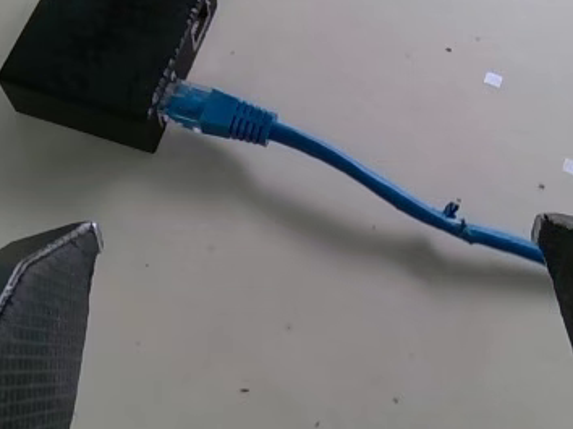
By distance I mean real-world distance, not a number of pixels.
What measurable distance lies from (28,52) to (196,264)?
7.6 centimetres

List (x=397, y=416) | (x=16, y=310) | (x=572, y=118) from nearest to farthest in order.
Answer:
1. (x=16, y=310)
2. (x=397, y=416)
3. (x=572, y=118)

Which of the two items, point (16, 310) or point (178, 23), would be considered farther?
point (178, 23)

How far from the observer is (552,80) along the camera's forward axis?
0.209 meters

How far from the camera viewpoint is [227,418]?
16.3cm

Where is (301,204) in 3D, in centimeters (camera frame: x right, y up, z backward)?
(0.4, 0.3, -18.5)

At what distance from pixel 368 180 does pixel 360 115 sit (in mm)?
27

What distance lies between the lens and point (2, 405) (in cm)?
6.6

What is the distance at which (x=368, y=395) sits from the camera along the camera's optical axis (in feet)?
0.553

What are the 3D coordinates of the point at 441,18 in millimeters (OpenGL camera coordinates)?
(52, 66, -214)

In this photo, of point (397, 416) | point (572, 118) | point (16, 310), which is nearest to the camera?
point (16, 310)

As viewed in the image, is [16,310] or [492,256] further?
[492,256]

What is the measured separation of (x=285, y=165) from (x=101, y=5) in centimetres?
7.1

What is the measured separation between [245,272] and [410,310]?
0.046 meters

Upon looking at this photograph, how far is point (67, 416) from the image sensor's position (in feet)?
0.275

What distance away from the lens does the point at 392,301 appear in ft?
0.583

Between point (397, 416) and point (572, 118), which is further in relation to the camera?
point (572, 118)

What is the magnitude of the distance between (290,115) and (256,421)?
0.089 metres

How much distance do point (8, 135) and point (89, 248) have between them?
10.6 cm

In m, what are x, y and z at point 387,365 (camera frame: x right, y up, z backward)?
(0.027, -0.040, -0.172)

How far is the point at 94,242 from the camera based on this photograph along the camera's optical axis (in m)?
0.100

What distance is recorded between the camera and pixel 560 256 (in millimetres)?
97

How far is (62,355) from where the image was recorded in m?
0.083
